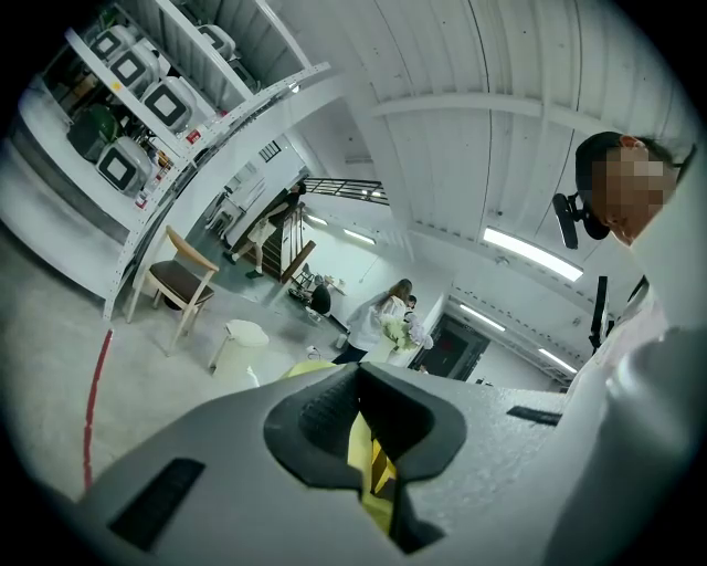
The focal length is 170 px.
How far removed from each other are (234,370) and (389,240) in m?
4.48

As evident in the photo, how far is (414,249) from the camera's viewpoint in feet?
12.69

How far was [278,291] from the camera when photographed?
10.760ft

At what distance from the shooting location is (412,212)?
2992 millimetres

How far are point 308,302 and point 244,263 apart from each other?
5.369 feet

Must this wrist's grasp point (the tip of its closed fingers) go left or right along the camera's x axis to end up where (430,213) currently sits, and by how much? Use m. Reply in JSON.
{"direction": "right", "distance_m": 1.302}

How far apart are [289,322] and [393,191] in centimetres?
264.0

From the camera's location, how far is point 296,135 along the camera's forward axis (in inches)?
179.99

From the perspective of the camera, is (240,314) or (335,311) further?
(335,311)

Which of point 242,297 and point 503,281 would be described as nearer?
point 242,297

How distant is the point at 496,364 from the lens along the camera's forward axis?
4013mm

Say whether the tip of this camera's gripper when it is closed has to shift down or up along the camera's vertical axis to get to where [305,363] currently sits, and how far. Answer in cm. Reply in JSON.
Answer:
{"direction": "down", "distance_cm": 23.5}

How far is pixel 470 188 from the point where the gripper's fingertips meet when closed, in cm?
253.1

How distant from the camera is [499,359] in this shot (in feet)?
13.19

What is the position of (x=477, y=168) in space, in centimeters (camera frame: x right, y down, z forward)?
(140.1, -131.3, 144.4)

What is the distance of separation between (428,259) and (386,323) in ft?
12.68

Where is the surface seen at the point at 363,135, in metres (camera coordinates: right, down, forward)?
(0.103, -1.874, 1.717)

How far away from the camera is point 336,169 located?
5733mm

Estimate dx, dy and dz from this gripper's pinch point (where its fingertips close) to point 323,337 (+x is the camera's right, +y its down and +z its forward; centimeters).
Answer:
(-63.8, 101.1, 298.0)

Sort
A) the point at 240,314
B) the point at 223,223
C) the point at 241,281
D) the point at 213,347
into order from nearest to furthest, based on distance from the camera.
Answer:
the point at 213,347 → the point at 240,314 → the point at 241,281 → the point at 223,223

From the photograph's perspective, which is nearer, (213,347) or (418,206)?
(213,347)

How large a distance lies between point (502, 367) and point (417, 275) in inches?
163.01

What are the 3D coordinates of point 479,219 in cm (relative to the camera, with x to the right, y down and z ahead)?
(180.4, -92.0, 201.9)

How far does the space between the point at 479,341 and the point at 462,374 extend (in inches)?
50.52

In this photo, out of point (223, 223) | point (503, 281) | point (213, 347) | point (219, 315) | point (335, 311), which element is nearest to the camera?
point (213, 347)

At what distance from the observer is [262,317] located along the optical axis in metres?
1.98

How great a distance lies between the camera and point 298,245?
15.826 feet
